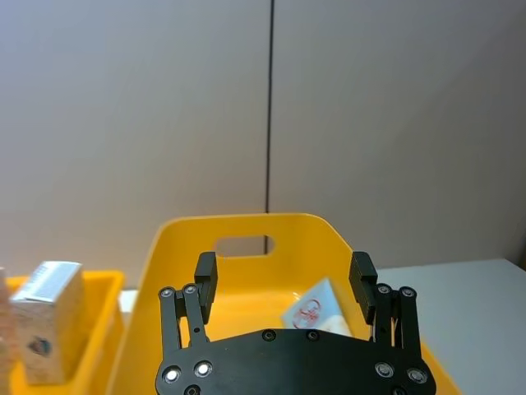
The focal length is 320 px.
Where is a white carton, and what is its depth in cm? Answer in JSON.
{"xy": [48, 304], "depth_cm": 27.2}
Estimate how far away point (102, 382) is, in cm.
27.7
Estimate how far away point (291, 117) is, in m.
0.405
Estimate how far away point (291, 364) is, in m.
0.108
